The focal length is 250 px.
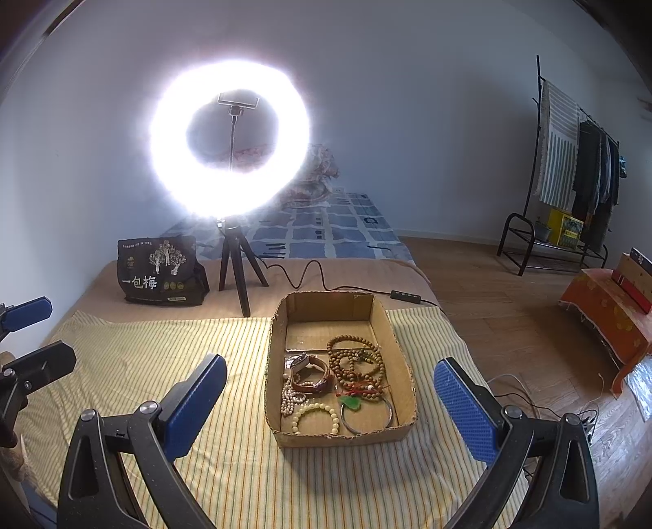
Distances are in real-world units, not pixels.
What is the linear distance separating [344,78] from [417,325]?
1.599 meters

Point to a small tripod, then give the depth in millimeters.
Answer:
(238,269), 467 millimeters

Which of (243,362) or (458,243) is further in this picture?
(458,243)

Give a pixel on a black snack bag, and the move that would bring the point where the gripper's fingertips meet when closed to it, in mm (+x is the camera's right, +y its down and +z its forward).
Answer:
(159, 273), offset (-369, -57, 330)

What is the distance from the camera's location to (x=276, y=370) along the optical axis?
0.322 m

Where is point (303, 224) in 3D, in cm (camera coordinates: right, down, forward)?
(-9.9, -23.9, 100.2)

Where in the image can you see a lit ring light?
(230, 147)

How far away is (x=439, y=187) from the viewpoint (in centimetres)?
161.0

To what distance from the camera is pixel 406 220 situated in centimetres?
175.7

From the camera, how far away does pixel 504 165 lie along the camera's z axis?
145.9 centimetres

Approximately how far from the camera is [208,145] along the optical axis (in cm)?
124.0

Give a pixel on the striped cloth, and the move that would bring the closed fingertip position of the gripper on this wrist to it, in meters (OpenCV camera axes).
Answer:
(163, 350), offset (-0.298, 0.086, 0.242)

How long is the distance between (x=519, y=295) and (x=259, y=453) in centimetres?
153.4

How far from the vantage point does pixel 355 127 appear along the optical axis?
1.408 metres

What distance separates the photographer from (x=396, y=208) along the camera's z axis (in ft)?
5.611

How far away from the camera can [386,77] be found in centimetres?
120.1

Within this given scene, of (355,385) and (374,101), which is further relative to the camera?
(374,101)

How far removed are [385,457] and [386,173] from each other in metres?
1.675

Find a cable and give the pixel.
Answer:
[322, 278]

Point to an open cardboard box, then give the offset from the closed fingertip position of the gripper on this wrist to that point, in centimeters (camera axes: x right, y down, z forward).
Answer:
(401, 358), offset (9.9, 6.6, 19.0)

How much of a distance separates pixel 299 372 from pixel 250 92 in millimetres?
454

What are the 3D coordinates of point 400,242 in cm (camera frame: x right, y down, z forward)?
(25.8, -14.3, 86.4)

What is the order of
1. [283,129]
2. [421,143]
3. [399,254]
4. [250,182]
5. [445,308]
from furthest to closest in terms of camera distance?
[421,143], [445,308], [399,254], [250,182], [283,129]
